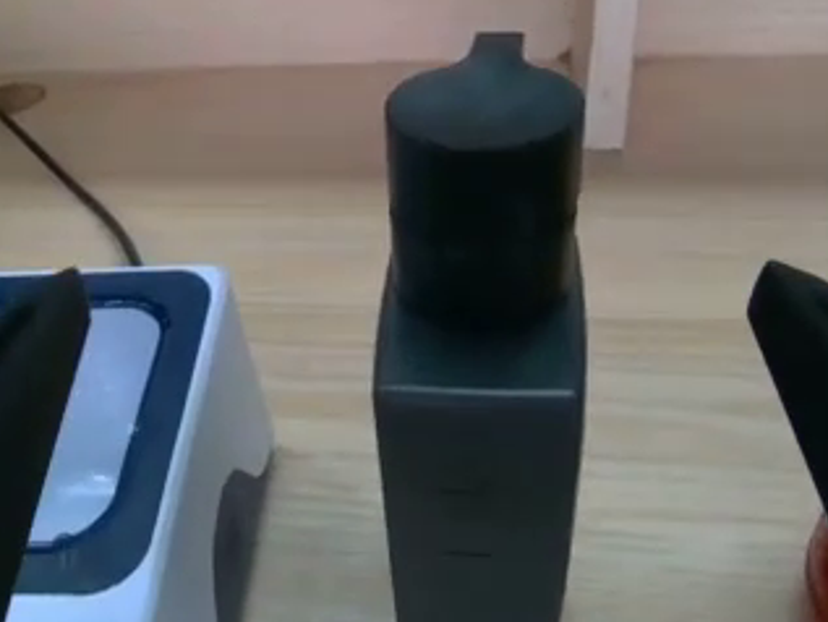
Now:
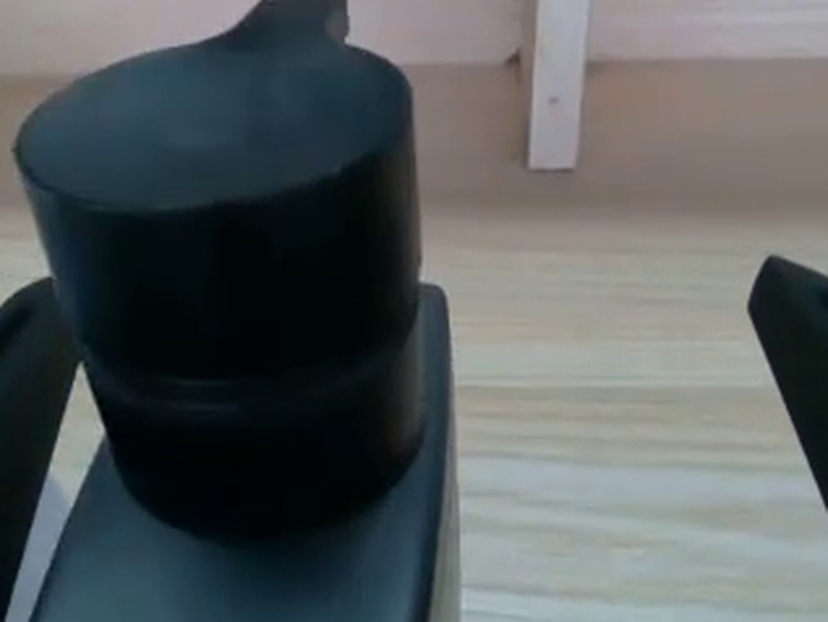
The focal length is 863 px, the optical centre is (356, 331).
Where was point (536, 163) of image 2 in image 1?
[590, 144]
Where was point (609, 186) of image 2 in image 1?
[652, 163]
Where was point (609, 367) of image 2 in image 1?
[655, 302]
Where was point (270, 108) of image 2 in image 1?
[517, 100]
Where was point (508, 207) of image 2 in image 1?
hidden
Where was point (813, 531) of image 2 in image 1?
hidden
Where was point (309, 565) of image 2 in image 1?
[521, 341]
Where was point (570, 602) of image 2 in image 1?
[629, 464]
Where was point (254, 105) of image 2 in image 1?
[509, 98]
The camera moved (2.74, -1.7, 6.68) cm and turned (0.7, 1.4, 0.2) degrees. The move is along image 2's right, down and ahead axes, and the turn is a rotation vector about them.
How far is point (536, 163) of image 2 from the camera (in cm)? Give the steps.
Match in image 1: (590, 144)
Lens distortion: small
Without the rotation = (590, 144) rotated by (-0.7, -1.4, -0.2) degrees = (566, 155)
Shift in x = 566 - 536 = 30 px
Pixels from centre = 566 - 356 = 210 px
Depth = (focal length * move right - pixels from centre * move ahead) / shift = (863 * 2.74 - 210 * 6.68) / 30 = (2364.62 - 1402.8) / 30 = 961.82 / 30 = 32.1 cm
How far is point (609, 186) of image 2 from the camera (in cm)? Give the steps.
Match in image 1: (652, 163)
Lens distortion: small
Without the rotation = (652, 163) rotated by (-0.7, -1.4, -0.2) degrees = (627, 174)
Shift in x = 627 - 609 = 18 px
Pixels from centre = 627 - 356 = 271 px
Depth = (focal length * move right - pixels from centre * move ahead) / shift = (863 * 2.74 - 271 * 6.68) / 18 = (2364.62 - 1810.28) / 18 = 554.34 / 18 = 30.8 cm
